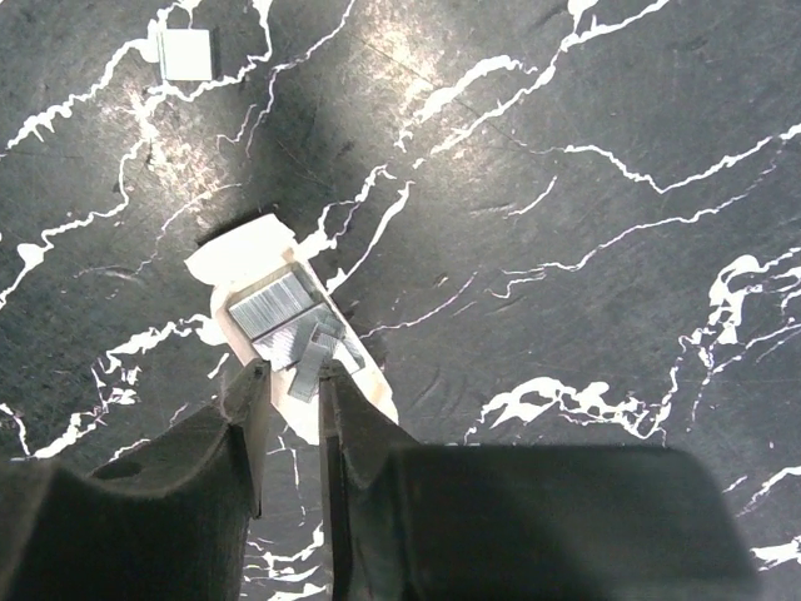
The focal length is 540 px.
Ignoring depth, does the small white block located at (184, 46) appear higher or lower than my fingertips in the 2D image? Higher
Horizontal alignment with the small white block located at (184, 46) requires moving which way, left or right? Left
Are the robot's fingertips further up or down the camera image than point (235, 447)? Up
